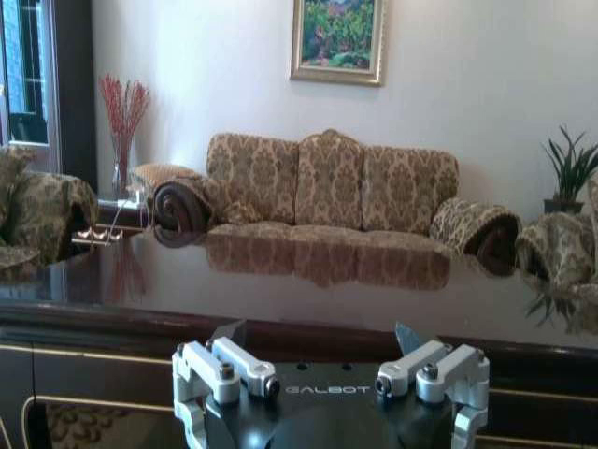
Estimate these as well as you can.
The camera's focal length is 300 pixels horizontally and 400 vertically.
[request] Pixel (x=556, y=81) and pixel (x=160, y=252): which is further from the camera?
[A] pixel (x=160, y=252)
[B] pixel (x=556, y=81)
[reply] [B] pixel (x=556, y=81)
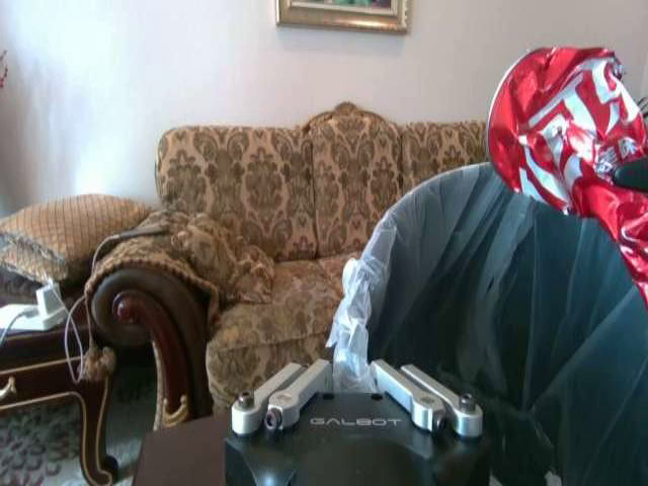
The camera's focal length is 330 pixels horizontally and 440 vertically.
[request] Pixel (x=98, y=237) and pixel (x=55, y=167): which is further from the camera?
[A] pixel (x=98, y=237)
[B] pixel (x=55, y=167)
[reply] [B] pixel (x=55, y=167)
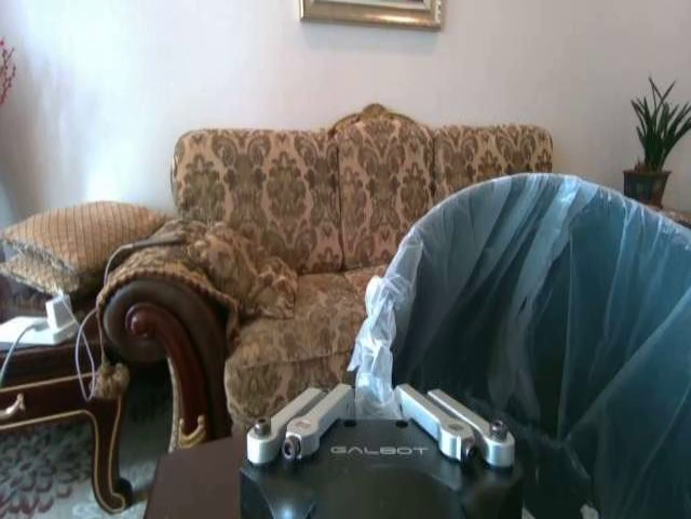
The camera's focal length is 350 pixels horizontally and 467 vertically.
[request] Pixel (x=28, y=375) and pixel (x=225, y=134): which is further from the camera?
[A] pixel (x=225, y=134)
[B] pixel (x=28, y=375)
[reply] [A] pixel (x=225, y=134)
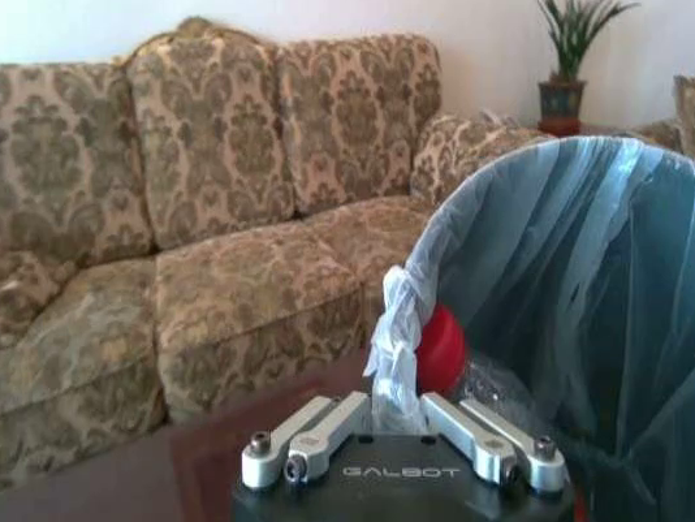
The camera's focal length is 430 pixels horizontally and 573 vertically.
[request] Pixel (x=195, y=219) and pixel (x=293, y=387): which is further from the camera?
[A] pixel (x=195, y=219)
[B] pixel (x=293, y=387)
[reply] [A] pixel (x=195, y=219)
